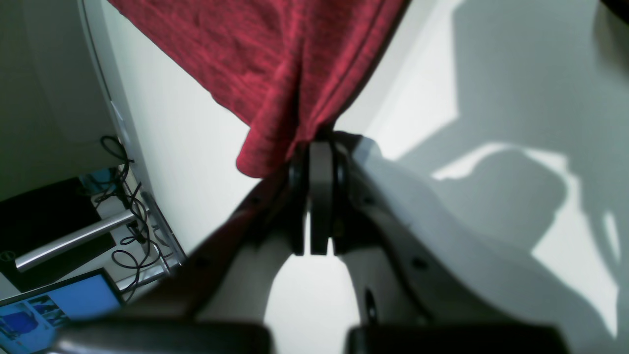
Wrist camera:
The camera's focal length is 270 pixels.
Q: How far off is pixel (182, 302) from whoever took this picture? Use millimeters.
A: 53
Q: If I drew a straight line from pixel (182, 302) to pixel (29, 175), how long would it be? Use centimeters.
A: 82.0
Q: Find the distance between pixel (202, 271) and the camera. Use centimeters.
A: 6.0
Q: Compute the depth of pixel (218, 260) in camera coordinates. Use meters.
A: 0.063
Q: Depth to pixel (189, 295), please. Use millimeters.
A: 54
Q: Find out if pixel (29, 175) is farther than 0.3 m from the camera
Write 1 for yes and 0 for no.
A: 1
